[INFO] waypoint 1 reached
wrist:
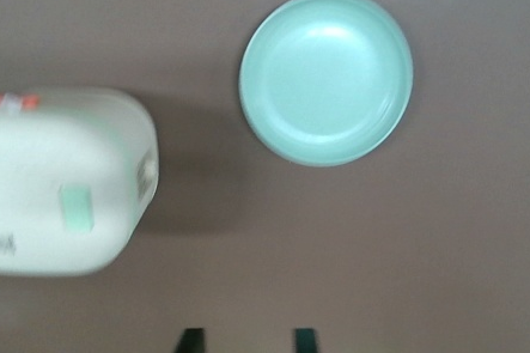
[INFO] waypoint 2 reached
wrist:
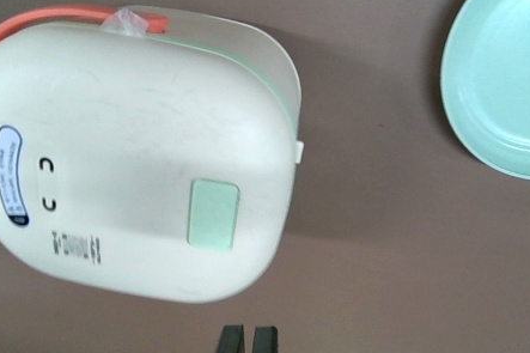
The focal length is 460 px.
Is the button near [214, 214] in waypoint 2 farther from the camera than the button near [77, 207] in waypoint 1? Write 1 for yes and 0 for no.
0
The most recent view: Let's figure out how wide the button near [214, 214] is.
1.0 inches
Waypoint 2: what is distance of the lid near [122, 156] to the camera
9.5 inches
